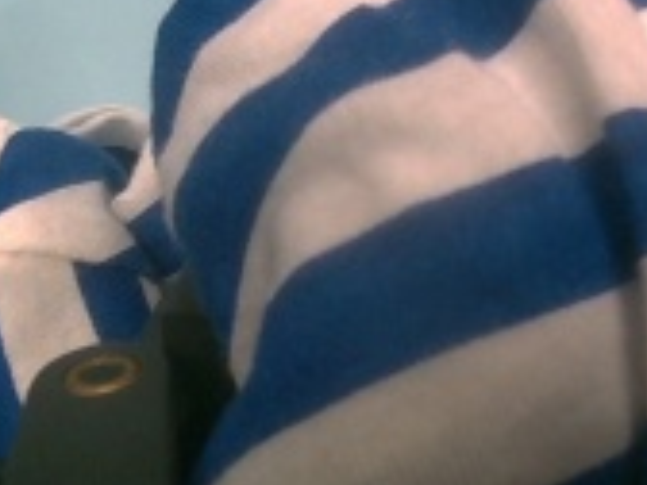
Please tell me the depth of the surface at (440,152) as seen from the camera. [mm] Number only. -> 63
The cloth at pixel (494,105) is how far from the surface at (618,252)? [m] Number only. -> 0.014
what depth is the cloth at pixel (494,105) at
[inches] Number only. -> 2.5
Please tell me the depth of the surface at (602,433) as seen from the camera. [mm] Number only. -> 61
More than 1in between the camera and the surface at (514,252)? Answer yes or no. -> yes
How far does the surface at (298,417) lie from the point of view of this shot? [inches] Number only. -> 2.5
